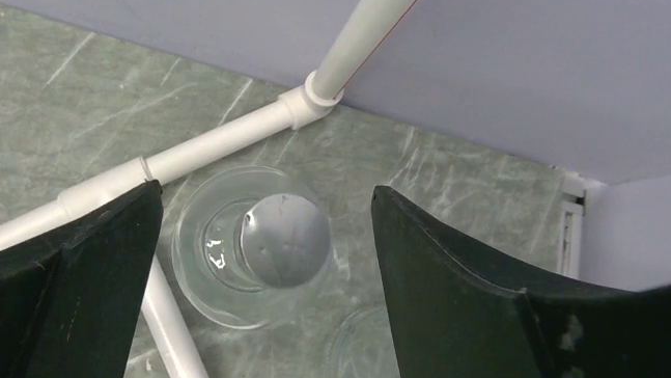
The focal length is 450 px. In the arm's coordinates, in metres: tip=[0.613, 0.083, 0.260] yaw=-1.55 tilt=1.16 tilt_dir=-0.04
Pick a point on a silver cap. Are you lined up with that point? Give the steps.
Silver cap: at (284, 242)
Spot straight below the gripper: (262, 196)
Error right in the image ~ 0.008 m
Error up in the image ~ -0.015 m
Image right, in the arm's axes = (cos(yaw), sin(yaw)) = (cos(-1.55), sin(-1.55)) = (0.021, -1.000)
Image up, in the arm's axes = (-sin(yaw), cos(yaw)) = (1.000, 0.021)
Move = error right * image right + error up * image up = 0.008 * (0.021, -1.000) + (-0.015) * (1.000, 0.021) = (-0.015, -0.008) m
New position = tip + move = (0.613, 0.083) + (-0.015, -0.008) = (0.598, 0.075) m
Distance to move = sqrt((-0.015)**2 + (-0.008)**2) = 0.017 m
Lined up (within 0.02 m)? 0.017 < 0.02, so yes
